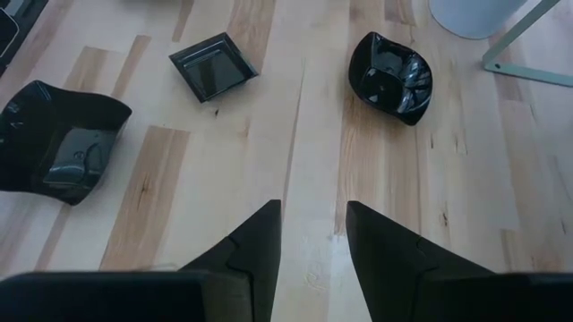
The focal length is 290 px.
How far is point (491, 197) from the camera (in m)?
0.28
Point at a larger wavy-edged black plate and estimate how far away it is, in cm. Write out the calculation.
Location: (55, 139)
Edge pixels: (47, 195), (70, 91)
Apparent size = sqrt((70 - 47)**2 + (195 - 91)**2) = 107 px
True size ~ 8.4 cm
Distance from the camera = focal length * true size / apparent size = 290 * 8.4 / 107 = 22.8 cm
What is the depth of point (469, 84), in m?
0.33
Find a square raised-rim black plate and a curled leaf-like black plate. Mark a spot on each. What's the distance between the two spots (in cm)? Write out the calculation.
Square raised-rim black plate: pixel (213, 65), depth ~ 28.5 cm
Curled leaf-like black plate: pixel (392, 75), depth ~ 29.2 cm
Difference across the image ~ 17.9 cm
Depth difference = 29.2 - 28.5 = 0.7 cm
Distance = sqrt(difference across the image**2 + depth difference**2) = sqrt(17.9**2 + 0.7**2) = 17.9 cm
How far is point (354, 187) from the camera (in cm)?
26.3
